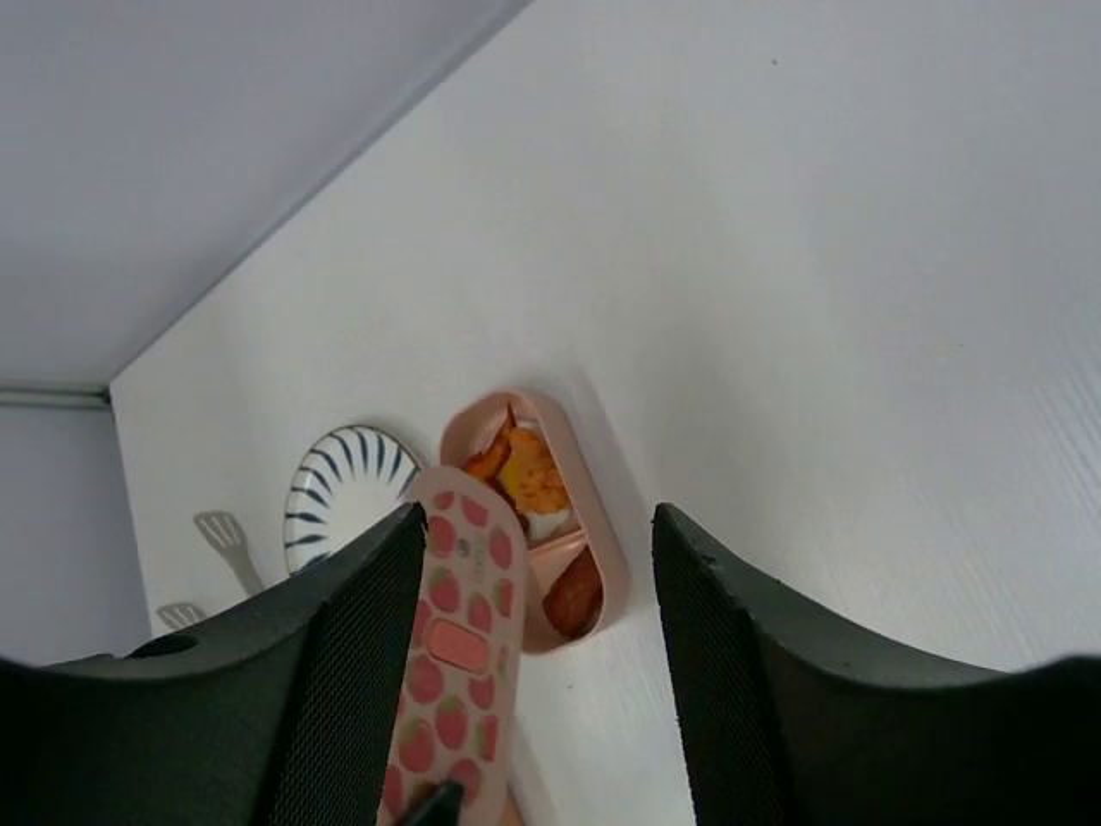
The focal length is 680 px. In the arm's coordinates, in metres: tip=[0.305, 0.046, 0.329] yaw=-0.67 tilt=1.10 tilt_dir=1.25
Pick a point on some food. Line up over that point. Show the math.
Food: at (572, 603)
Going straight down, the gripper lands at: (828, 502)
Offset right in the picture ≈ -0.173 m
Offset up in the picture ≈ -0.072 m
Picture right, in the arm's axes = (cos(yaw), sin(yaw)) = (cos(-0.67), sin(-0.67)) = (0.784, -0.621)
Picture up, in the arm's axes = (-sin(yaw), cos(yaw)) = (0.621, 0.784)
Move = offset right · picture right + offset up · picture up = -0.173 · (0.784, -0.621) + (-0.072) · (0.621, 0.784) = (-0.180, 0.051) m
Target = tip + move = (0.305, 0.046) + (-0.180, 0.051) = (0.125, 0.097) m
Length of the move = √((-0.180)² + 0.051²) = 0.187 m
Lined up before moving (within 0.02 m)? 0.187 ≥ 0.02, so no
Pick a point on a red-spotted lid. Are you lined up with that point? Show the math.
Red-spotted lid: at (453, 730)
Going straight down, the gripper lands at: (828, 502)
Offset right in the picture ≈ -0.139 m
Offset up in the picture ≈ -0.109 m
Picture right, in the arm's axes = (cos(yaw), sin(yaw)) = (cos(-0.67), sin(-0.67)) = (0.784, -0.621)
Picture up, in the arm's axes = (-sin(yaw), cos(yaw)) = (0.621, 0.784)
Move = offset right · picture right + offset up · picture up = -0.139 · (0.784, -0.621) + (-0.109) · (0.621, 0.784) = (-0.177, 0.001) m
Target = tip + move = (0.305, 0.046) + (-0.177, 0.001) = (0.128, 0.047) m
Length of the move = √((-0.177)² + 0.001²) = 0.177 m
Lined up (within 0.02 m)? 0.177 ≥ 0.02, so no
